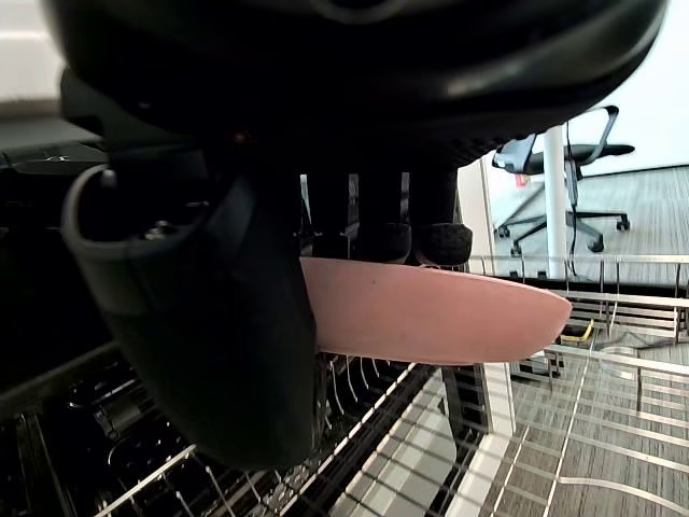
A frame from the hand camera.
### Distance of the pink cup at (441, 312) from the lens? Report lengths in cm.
9.2

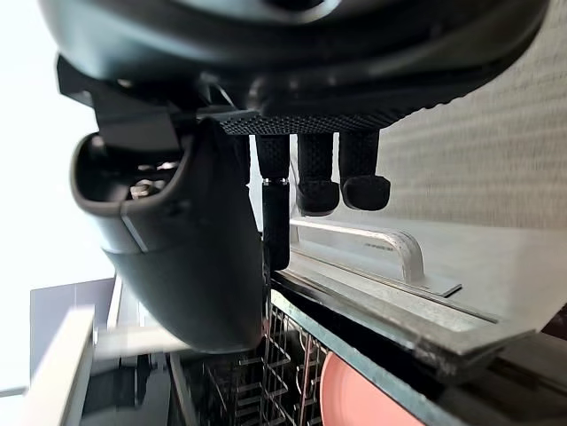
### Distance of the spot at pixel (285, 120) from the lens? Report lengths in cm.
7.9

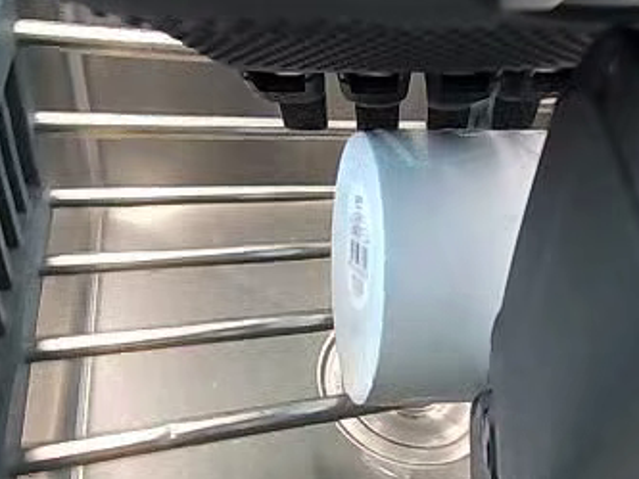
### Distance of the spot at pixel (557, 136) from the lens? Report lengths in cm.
5.9

